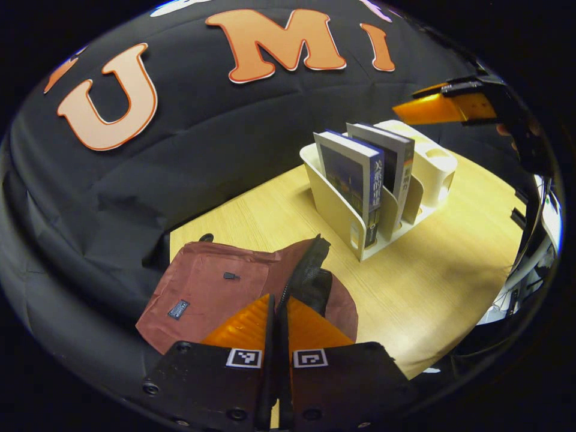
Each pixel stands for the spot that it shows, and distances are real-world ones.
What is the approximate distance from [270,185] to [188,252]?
396 millimetres

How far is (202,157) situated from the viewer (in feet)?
1.51

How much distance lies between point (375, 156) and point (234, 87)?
1.215 ft

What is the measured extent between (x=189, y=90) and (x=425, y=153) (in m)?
0.58

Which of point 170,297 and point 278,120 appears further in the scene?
point 278,120

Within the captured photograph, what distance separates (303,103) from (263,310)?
1.879ft

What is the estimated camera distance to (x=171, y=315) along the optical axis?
9.94 inches

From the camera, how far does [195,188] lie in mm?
523

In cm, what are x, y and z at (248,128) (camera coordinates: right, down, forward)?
(-10.3, -26.9, 46.2)

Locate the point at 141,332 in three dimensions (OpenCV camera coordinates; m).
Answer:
(-0.255, 0.237, 0.203)

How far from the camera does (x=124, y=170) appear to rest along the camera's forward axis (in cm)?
35.6

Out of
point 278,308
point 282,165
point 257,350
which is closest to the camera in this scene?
point 257,350

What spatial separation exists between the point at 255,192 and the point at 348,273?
436mm

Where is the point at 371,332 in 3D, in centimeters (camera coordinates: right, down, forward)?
(16.2, 24.5, 27.3)

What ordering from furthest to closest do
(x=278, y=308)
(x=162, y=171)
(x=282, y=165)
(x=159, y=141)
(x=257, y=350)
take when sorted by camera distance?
1. (x=282, y=165)
2. (x=162, y=171)
3. (x=159, y=141)
4. (x=278, y=308)
5. (x=257, y=350)

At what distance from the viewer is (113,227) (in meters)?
0.42

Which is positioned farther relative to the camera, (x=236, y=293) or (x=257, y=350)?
(x=236, y=293)

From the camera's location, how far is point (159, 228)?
1.826 ft

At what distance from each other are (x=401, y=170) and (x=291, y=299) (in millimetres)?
307

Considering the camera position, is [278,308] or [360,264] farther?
[360,264]

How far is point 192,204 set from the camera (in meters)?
0.56

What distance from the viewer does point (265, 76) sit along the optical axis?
1.167 feet

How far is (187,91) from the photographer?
0.30m
